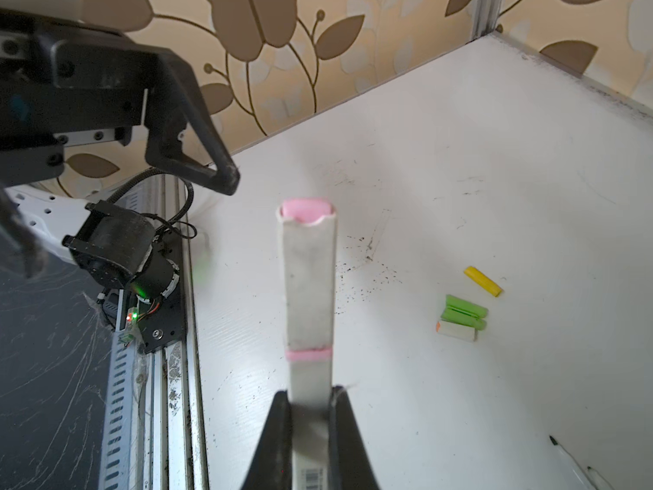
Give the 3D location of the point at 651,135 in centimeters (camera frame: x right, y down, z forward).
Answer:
(44.2, -14.1, 42.4)

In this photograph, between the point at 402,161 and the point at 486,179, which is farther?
the point at 402,161

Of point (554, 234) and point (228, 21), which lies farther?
point (228, 21)

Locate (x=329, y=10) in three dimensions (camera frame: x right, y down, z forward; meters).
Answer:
(0.003, -0.419, 0.549)

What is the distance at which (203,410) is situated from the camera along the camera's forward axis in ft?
1.15

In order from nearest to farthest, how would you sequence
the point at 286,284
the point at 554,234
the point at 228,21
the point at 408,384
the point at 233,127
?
the point at 286,284 → the point at 408,384 → the point at 554,234 → the point at 228,21 → the point at 233,127

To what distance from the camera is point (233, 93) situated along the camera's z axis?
23.15 inches

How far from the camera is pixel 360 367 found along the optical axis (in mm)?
340

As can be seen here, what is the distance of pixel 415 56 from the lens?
26.68 inches

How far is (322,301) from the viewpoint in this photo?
0.07 meters

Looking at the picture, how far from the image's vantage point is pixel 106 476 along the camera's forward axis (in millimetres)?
326

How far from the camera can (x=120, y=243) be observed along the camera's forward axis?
330mm

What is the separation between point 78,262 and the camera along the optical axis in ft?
1.08

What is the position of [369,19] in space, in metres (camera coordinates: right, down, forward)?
(0.085, -0.427, 0.588)

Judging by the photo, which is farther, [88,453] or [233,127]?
[233,127]

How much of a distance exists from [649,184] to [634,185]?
0.62 inches

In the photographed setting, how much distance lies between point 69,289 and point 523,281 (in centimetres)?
69.6

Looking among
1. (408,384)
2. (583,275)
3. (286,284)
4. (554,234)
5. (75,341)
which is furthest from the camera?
(75,341)

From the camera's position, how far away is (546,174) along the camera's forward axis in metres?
0.42

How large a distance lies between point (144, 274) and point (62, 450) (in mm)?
224

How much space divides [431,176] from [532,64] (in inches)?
12.24

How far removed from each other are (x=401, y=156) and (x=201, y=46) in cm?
40.6

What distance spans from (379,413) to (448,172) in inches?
13.16
